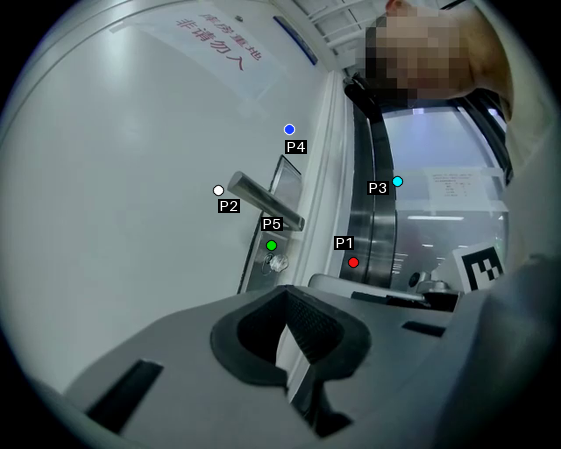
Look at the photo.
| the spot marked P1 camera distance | 48.9 cm |
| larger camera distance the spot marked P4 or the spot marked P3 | The spot marked P3 |
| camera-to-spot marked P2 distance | 16.6 cm |
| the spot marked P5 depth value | 22.5 cm |
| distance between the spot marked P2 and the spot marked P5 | 12.2 cm |
